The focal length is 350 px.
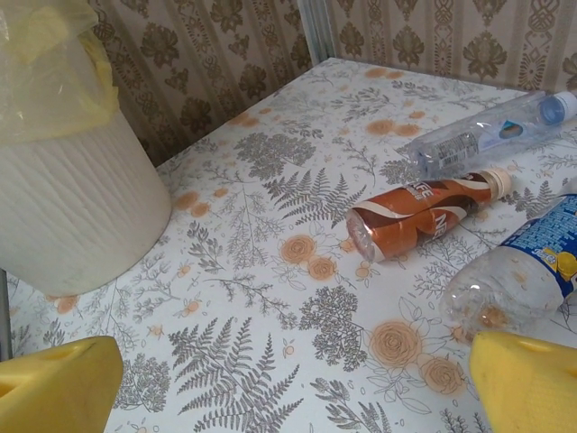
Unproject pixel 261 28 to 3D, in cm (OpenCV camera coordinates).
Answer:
(-6.0, -37.3, 69.5)

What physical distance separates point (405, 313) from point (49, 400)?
0.284 meters

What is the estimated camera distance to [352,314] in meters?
0.320

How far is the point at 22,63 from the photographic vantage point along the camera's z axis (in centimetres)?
29.3

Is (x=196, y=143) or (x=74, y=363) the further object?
(x=196, y=143)

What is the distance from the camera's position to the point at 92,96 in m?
0.350

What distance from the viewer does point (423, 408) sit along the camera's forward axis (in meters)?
0.252

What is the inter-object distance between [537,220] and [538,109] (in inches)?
7.30

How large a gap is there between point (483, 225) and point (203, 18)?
1.880ft

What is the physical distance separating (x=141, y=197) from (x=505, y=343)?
438mm

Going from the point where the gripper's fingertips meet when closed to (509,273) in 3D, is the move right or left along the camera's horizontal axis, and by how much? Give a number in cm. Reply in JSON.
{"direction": "right", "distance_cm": 14.8}

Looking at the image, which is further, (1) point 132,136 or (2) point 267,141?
(2) point 267,141

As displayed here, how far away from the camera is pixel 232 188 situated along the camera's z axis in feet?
1.677

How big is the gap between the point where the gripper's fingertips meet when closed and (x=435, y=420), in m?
0.212

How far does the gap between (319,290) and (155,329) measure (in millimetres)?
179

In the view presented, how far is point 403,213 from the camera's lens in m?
0.311

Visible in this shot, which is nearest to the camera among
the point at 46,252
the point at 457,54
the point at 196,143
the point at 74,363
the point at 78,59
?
the point at 74,363

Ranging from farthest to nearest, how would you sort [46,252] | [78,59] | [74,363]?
1. [46,252]
2. [78,59]
3. [74,363]

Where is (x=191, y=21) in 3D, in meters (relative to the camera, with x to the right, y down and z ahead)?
(-0.175, -0.343, 0.614)

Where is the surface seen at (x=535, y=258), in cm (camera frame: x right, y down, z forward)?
(17.1, 3.0, 24.4)

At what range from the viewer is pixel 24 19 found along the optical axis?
29.3 centimetres

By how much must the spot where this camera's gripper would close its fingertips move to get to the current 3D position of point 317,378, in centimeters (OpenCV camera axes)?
(2.1, 9.8, 19.6)

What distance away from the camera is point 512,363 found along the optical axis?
77 mm

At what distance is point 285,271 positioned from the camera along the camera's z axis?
0.377 m

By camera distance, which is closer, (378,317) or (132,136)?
(378,317)

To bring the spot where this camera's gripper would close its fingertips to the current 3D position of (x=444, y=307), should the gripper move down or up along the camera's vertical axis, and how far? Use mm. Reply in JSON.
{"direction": "down", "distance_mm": 32}

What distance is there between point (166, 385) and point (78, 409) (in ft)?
0.914
